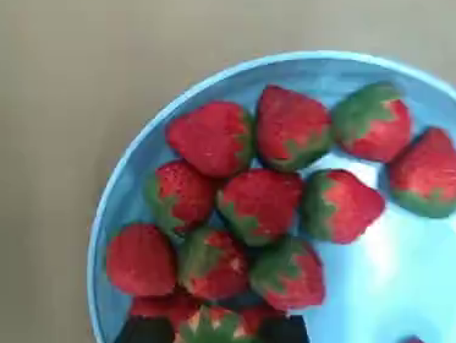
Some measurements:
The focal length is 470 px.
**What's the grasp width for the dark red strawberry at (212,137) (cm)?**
around 3.6 centimeters

